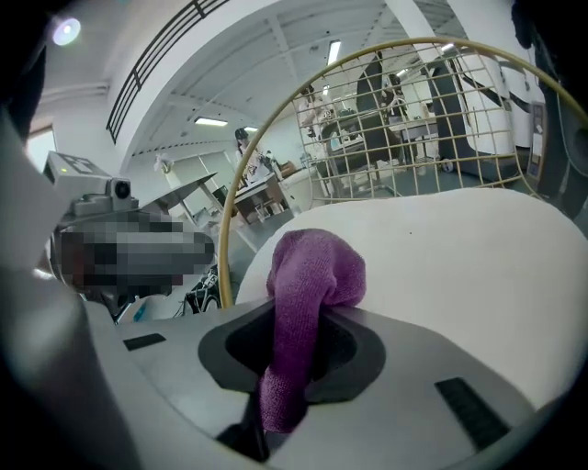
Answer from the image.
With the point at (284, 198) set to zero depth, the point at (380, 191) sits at -36.9 inches.
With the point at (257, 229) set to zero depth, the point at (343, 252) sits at -64.7 inches.
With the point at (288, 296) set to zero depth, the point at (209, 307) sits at 24.6 inches.
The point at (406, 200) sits 7.4 inches from the camera.
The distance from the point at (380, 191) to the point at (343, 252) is 53.1 inches.
